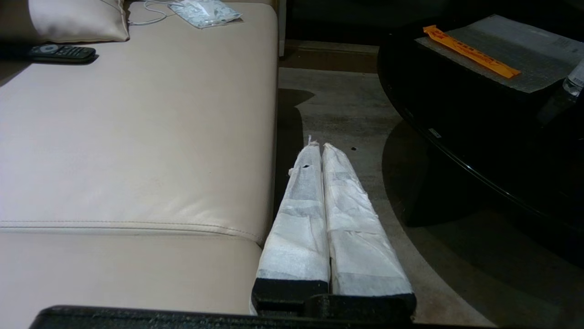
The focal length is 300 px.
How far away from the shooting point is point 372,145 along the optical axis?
3.784 ft

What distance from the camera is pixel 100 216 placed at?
36.4 centimetres

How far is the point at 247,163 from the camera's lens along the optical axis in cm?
43.9

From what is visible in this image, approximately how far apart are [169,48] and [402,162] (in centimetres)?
84.9

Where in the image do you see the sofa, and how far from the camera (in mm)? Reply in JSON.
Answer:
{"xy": [137, 137], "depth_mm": 453}

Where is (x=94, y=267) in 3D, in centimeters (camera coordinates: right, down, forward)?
(-21.3, 10.6, 32.0)

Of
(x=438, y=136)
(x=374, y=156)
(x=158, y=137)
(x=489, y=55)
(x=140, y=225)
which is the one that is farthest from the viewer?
(x=374, y=156)

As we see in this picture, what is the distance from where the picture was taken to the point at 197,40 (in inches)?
26.19

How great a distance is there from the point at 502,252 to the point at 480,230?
0.079 m

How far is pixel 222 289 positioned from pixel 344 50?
162.5 centimetres

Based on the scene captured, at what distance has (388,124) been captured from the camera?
1.250 metres

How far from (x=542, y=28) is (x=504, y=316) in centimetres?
86.7

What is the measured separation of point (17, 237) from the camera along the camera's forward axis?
34.5 centimetres

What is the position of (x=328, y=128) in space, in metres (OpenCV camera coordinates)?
(0.151, -0.166, 1.207)

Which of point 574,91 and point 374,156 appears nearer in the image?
point 574,91

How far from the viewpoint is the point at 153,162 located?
423 millimetres

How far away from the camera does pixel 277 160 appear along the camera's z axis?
3.467ft

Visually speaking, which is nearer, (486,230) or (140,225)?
(140,225)
